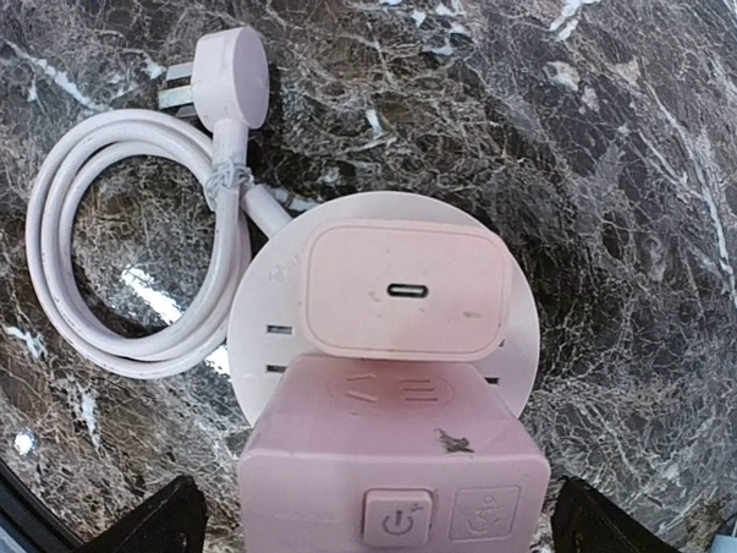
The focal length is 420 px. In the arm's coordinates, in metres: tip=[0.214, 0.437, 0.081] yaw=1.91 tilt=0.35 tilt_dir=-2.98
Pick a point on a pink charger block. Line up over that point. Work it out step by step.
Pink charger block: at (392, 474)
Where the gripper would land: (381, 507)
Offset right in the picture ≈ 0.000 m
Offset up in the picture ≈ 0.024 m
Picture right, in the arm's axes = (cos(yaw), sin(yaw)) = (cos(1.91), sin(1.91)) = (-0.333, 0.943)
Picture up, in the arm's axes = (-sin(yaw), cos(yaw)) = (-0.943, -0.333)
Move = offset right × picture right + offset up × picture up = 0.000 × (-0.333, 0.943) + 0.024 × (-0.943, -0.333) = (-0.023, -0.008) m
Target = tip + move = (0.214, 0.437) + (-0.023, -0.008) = (0.191, 0.429) m
Distance to move = √((-0.023)² + (-0.008)²) = 0.024 m
Lined up already (within 0.02 m)? 0.024 ≥ 0.02, so no
